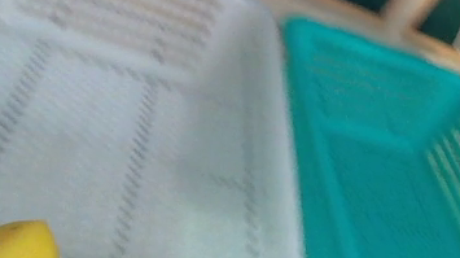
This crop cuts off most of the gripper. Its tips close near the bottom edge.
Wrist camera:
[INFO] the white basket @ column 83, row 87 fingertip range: 390 millimeters.
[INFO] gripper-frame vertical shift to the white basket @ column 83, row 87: 141 millimeters down.
